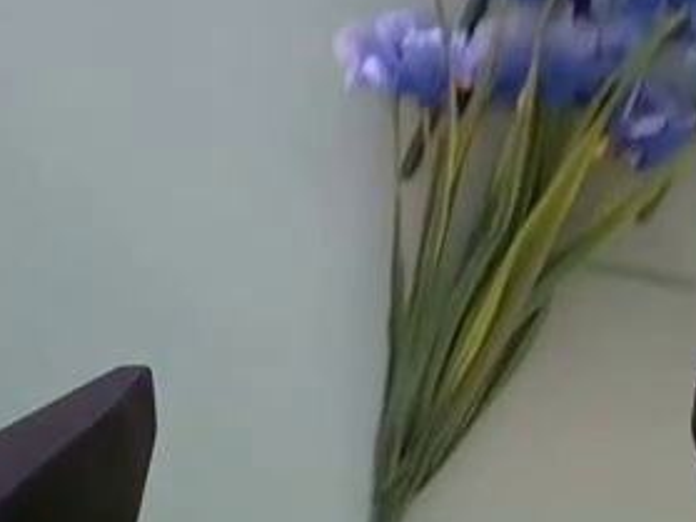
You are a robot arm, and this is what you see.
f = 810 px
The distance from the camera to point (677, 433) comes out to 22.9 centimetres.
From the blue spray at (575, 13) to point (550, 413) it is 11.6 centimetres.
The z-distance from the camera to the blue spray at (575, 13) is 19.8 centimetres.
Measured in 3D, the distance from point (125, 181) to point (677, 433) is 20.1 centimetres.
Of point (520, 163) and point (205, 241), the shallower in depth is point (520, 163).
From the lens, point (125, 181) is about 29.4 centimetres away.
The Euclidean distance from point (338, 290) to point (520, 163) measures 7.9 centimetres.
The camera is separated from point (550, 413) by 24.3 centimetres.
